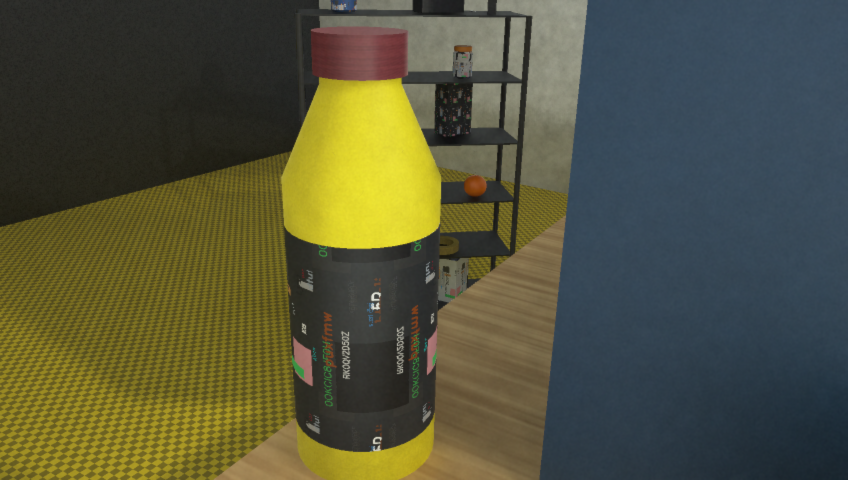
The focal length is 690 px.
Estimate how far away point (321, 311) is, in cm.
22.1
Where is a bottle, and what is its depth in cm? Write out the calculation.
Location: (362, 263)
Endpoints: (286, 253), (438, 253)
Size in the image = 438 - 286 = 152 px
Physical size ≈ 5.0 cm
Distance = focal length × physical size / size in the image = 690 × 5.0 / 152 = 22.7 cm
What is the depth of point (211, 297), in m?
2.371
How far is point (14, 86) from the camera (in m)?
2.871
